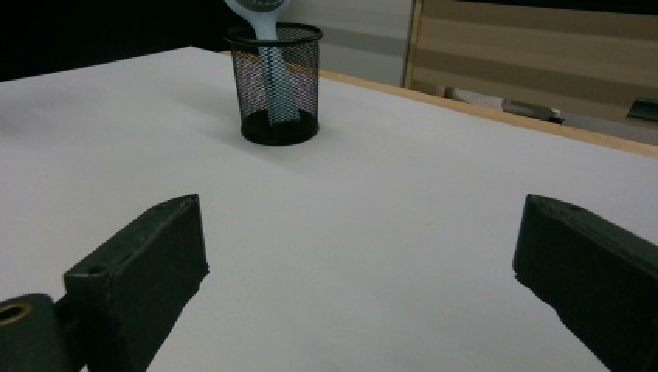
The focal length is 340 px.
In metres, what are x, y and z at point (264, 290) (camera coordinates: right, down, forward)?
(-0.036, 0.059, 0.189)

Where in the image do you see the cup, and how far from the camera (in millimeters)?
(275, 84), 300 millimeters

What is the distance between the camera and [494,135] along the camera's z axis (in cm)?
36.0

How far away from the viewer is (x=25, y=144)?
0.322 meters

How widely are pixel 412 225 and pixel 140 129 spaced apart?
29.7 cm

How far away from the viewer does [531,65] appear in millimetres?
1218

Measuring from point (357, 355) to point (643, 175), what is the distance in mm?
312

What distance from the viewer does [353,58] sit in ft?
5.265

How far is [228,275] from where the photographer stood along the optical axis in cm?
19.8

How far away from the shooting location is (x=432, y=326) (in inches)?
6.81

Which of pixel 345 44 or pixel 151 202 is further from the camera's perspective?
pixel 345 44

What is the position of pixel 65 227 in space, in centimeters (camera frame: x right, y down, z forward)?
(-17.9, 2.8, 22.9)

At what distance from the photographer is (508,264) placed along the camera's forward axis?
8.21 inches

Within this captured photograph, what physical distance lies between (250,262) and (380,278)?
0.079 metres

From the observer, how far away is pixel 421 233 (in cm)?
23.1

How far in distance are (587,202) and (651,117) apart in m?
1.202

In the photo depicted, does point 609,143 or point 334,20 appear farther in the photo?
point 334,20

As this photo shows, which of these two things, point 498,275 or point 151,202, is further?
point 151,202

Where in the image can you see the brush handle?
[267, 39]
